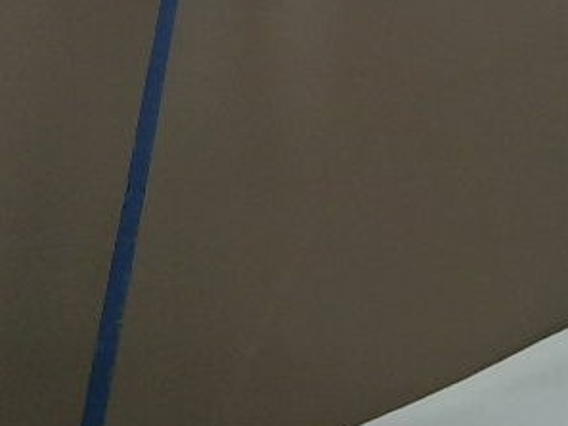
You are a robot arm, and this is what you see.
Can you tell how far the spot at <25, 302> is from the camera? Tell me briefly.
Close to 422 mm.
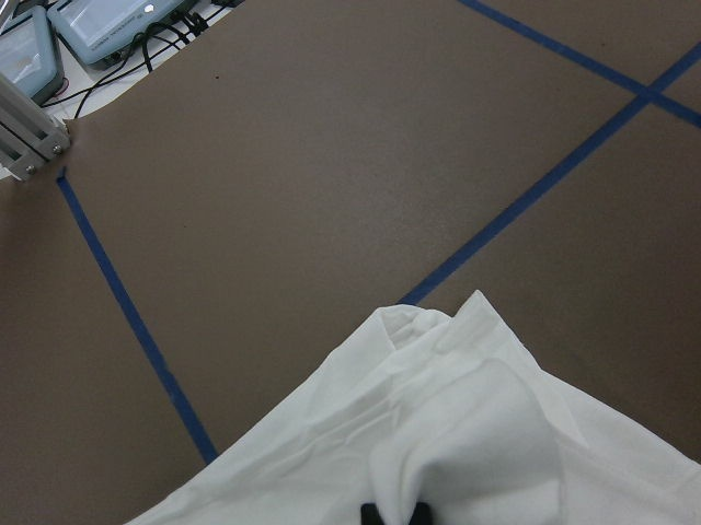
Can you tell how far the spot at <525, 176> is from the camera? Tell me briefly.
Close to 360 mm.
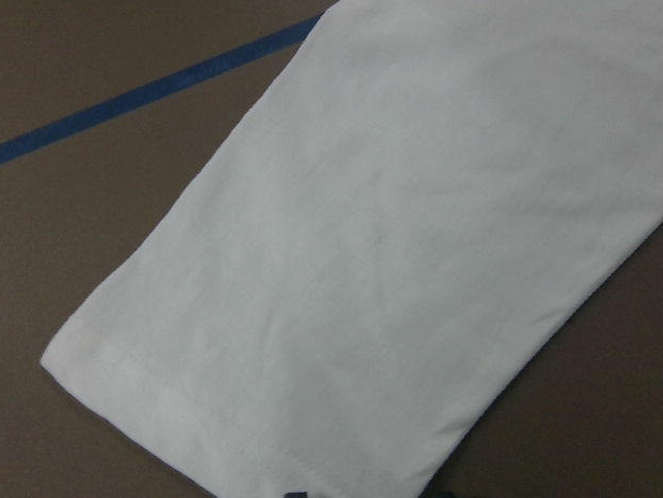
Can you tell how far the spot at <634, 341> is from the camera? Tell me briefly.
Close to 168 mm.
